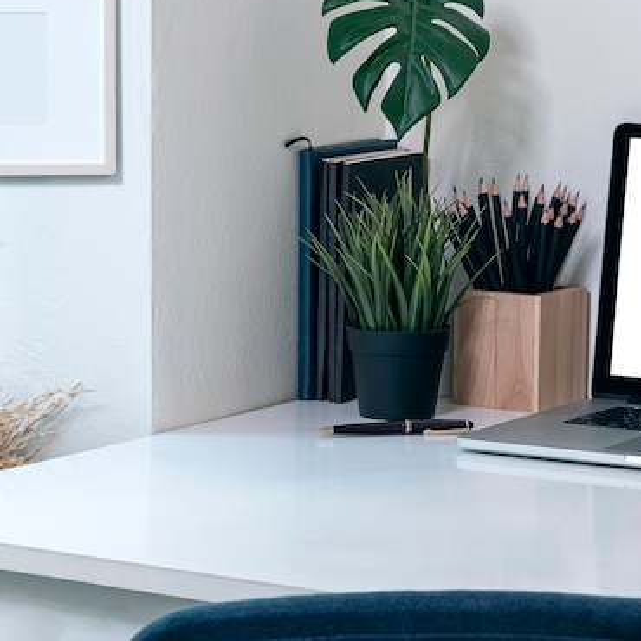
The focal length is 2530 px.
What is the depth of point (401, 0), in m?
2.132
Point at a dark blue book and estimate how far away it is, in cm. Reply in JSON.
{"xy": [309, 271], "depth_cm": 213.8}
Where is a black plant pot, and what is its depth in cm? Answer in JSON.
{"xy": [397, 371], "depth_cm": 206.4}
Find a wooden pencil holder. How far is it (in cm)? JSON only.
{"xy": [520, 349], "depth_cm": 213.6}
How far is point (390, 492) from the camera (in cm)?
184.1
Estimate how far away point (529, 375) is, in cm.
213.1
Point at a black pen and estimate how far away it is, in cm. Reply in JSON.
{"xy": [402, 427], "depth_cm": 202.5}
